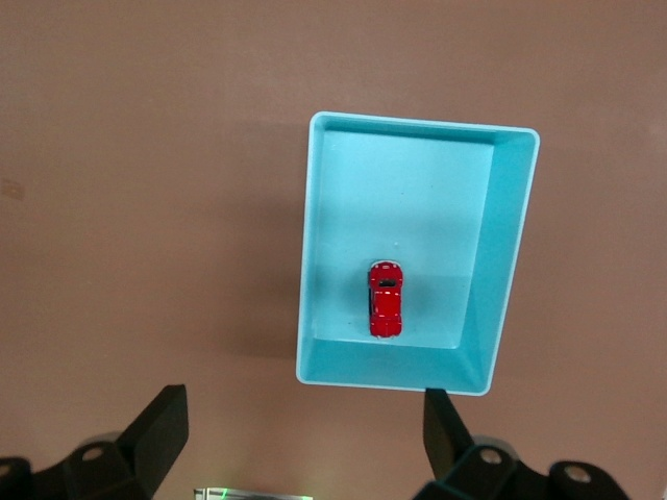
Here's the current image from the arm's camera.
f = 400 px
alignment move for the blue box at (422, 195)? Give it in centimetres. Number only. Positive means left and up.
Answer:
-12.9, +9.1
The blue box: how far in front of the fingers, along the direction the hand points? Give it in centimetres. Number only.
Answer:
38.5
